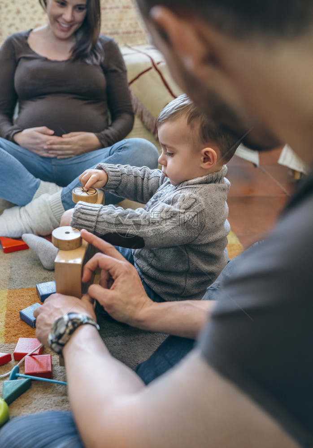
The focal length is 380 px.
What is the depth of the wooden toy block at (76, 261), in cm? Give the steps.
Opposite edges: (72, 227), (77, 297)
True span ≈ 10.7 cm
Span in pixels = √((77 − 72)² + (297 − 227)²) = 70 px
Distance = focal length × true span ÷ span in pixels = 380 × 10.7 ÷ 70 = 58.1 cm
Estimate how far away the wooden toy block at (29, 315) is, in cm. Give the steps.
Opposite edges: (35, 303), (34, 327)
True span ≈ 5.0 cm
Span in pixels = √((35 − 34)² + (327 − 303)²) = 24 px
Distance = focal length × true span ÷ span in pixels = 380 × 5.0 ÷ 24 = 79.2 cm
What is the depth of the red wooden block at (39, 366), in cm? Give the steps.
Opposite edges: (24, 366), (51, 366)
True span ≈ 4.8 cm
Span in pixels = 51 − 24 = 27 px
Distance = focal length × true span ÷ span in pixels = 380 × 4.8 ÷ 27 = 67.6 cm
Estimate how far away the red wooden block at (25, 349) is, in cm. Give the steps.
Opposite edges: (13, 350), (42, 350)
True span ≈ 5.5 cm
Span in pixels = 42 − 13 = 29 px
Distance = focal length × true span ÷ span in pixels = 380 × 5.5 ÷ 29 = 72.1 cm
